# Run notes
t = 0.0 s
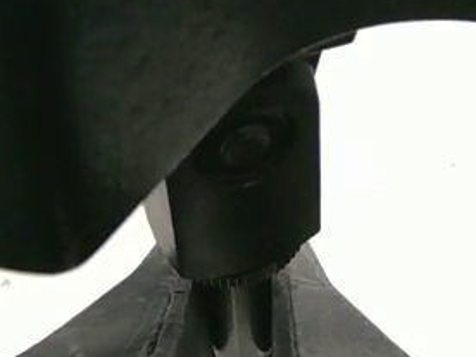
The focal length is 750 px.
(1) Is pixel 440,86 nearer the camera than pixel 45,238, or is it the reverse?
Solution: pixel 45,238
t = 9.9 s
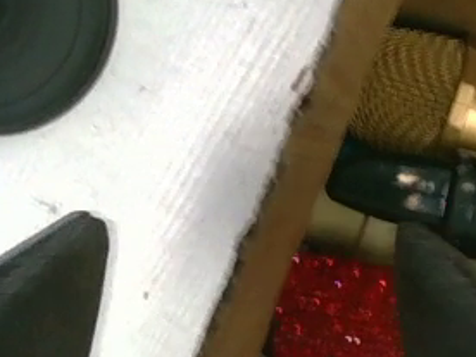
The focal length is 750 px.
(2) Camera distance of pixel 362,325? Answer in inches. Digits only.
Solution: 8.5
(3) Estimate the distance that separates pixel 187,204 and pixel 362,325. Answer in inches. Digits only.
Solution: 5.4
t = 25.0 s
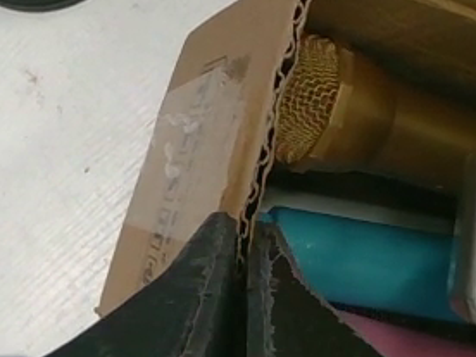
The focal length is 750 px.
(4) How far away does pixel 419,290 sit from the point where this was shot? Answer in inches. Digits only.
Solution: 10.6
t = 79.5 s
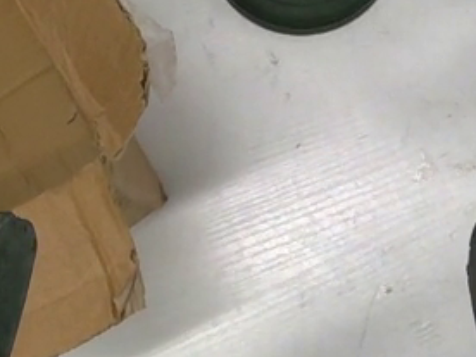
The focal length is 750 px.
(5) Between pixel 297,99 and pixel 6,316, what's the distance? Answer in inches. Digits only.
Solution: 12.3
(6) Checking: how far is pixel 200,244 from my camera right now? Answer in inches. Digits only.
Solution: 16.8
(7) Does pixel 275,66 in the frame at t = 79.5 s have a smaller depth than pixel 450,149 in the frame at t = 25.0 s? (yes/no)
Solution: no
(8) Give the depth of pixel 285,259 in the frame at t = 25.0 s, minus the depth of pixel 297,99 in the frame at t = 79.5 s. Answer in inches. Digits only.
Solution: -12.4
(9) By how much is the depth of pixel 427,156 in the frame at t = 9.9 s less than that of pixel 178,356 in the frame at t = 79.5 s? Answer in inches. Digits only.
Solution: 7.9
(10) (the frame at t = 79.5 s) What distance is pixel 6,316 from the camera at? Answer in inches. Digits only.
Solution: 5.5
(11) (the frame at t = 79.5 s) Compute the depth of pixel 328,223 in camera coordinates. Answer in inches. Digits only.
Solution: 16.6
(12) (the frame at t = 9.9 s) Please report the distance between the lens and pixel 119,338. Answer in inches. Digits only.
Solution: 13.5
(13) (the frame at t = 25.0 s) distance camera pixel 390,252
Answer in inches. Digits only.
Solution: 10.6
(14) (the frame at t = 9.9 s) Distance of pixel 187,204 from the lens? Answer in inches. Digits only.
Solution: 13.2
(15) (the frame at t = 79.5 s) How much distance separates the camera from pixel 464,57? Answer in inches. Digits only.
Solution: 16.8
